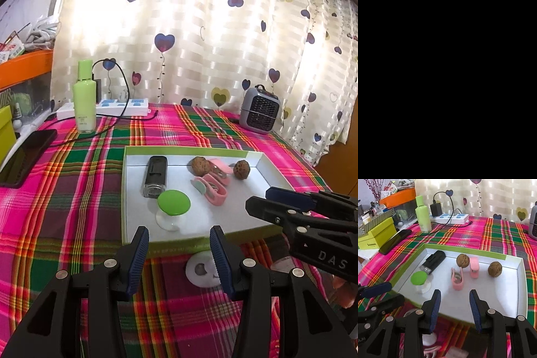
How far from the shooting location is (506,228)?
33.7 cm

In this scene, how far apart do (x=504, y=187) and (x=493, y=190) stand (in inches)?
2.62

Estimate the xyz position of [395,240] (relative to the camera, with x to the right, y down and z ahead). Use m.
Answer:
(-0.216, -0.113, 0.367)

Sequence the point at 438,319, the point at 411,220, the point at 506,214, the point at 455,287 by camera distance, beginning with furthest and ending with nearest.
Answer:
the point at 411,220, the point at 506,214, the point at 455,287, the point at 438,319

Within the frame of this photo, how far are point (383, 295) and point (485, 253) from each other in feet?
0.84

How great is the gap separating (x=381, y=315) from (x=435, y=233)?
335 mm

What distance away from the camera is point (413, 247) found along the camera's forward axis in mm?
322

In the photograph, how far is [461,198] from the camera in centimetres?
44.6

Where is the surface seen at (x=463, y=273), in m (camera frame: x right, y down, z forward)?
(0.034, 0.010, 0.212)

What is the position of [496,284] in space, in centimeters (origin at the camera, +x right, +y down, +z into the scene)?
(9.4, 3.1, 17.8)

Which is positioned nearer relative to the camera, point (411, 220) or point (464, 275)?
point (464, 275)

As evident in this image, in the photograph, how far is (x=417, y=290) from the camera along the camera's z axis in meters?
0.20

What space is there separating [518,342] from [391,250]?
0.42 m

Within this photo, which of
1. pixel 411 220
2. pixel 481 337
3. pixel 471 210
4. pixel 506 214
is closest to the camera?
pixel 481 337

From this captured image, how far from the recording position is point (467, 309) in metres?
0.16

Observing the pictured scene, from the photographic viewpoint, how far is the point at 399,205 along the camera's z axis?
445 mm

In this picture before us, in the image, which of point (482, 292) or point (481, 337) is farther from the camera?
point (482, 292)

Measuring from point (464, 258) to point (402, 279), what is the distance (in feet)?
0.46

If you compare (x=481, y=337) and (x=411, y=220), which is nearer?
(x=481, y=337)

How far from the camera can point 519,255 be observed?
0.22 meters

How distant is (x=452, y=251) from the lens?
0.772ft

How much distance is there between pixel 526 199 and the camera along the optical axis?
0.28 meters
